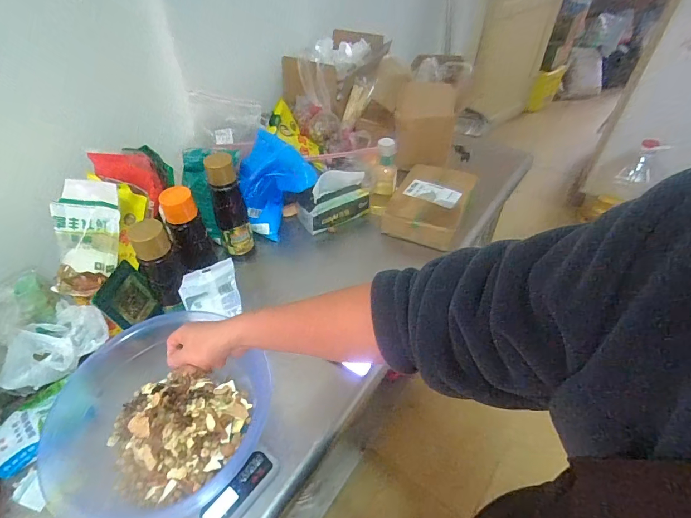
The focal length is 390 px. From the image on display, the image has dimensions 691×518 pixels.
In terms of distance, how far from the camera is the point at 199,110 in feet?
3.139

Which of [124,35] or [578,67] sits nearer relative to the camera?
[124,35]

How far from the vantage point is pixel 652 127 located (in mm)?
1292

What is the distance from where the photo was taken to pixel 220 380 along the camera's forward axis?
63.7 centimetres

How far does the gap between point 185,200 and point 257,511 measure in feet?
1.650

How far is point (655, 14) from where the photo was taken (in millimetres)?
1518

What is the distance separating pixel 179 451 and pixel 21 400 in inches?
13.43

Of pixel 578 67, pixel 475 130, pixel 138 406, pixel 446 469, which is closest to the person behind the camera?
pixel 138 406

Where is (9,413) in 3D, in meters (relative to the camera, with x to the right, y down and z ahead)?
(-0.572, 0.262, 0.614)

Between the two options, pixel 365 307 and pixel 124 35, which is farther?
pixel 124 35

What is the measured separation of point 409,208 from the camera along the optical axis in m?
0.880

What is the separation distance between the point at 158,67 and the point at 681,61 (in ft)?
4.540

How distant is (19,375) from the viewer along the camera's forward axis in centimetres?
58.8

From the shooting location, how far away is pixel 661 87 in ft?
3.931

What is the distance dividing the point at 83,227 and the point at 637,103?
1.524 meters

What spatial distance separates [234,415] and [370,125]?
77.7 centimetres

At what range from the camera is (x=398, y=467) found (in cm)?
121.0

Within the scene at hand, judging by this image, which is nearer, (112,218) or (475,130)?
(112,218)

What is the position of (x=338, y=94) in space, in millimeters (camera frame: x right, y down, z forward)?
(-24, -454, 1083)

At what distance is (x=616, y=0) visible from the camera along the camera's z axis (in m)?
1.586

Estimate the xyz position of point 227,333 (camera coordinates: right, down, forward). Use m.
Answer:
(-0.148, 0.092, 0.472)

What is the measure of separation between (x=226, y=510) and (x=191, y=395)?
16.6cm

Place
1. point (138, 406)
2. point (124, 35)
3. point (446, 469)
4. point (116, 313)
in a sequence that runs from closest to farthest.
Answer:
point (138, 406), point (116, 313), point (124, 35), point (446, 469)
